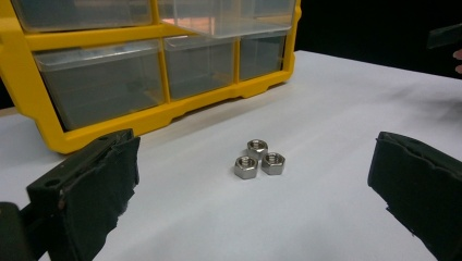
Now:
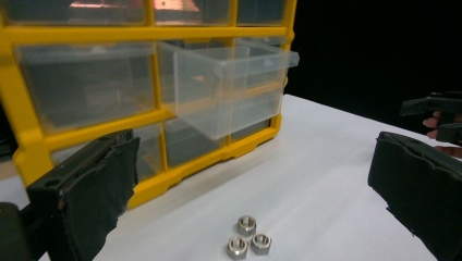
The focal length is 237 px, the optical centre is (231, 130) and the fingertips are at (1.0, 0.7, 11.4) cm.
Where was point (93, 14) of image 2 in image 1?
out of view
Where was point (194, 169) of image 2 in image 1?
[200, 104]
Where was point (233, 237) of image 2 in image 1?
[242, 157]
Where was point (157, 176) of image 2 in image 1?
[159, 106]
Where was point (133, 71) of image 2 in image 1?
out of view
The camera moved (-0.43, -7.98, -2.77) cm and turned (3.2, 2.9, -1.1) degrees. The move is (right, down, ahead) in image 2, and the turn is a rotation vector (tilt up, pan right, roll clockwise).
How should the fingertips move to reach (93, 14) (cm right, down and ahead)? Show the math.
Match in image 1: out of view, so can't triangulate
Depth ≈ 21.6 cm
Right of the camera ≈ -12.7 cm
Down from the camera ≈ -10.7 cm
From the fingertips = (right, down, depth) − fingertips = (-12.7, -10.7, 21.6) − (1.0, 0.7, 11.4) = (-13.7, -11.4, 10.2) cm
Between the fingers? no
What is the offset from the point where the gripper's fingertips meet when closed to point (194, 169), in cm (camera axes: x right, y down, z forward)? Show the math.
Match in image 1: (200, 104)
Lens distortion: small
Corrected for the turn = (200, 104) rotated by (-3.2, -2.9, 1.1) degrees = (188, 116)
Parallax in y = 116 − 169 = -53 px
Pixels from centre = 116 − 130 = -14 px
Depth = (focal length × move down − pixels from centre × move ahead) / parallax = (237 × (-7.98) − (-14) × (-2.77)) / (-53) = (-1891.26 − 38.78) / (-53) = -1930.04 / (-53) = 36.4 cm
Right of the camera = (x − centre x) × depth / focal length = (194 − 231) × 36.4 / 237 = -5.7 cm
Down from the camera = (y − centre y) × depth / focal length = (169 − 130) × 36.4 / 237 = 6.0 cm
From the fingertips = (right, down, depth) − fingertips = (-5.7, 6.0, 36.4) − (1.0, 0.7, 11.4) = (-6.7, 5.3, 25.0) cm
Between the fingers? no
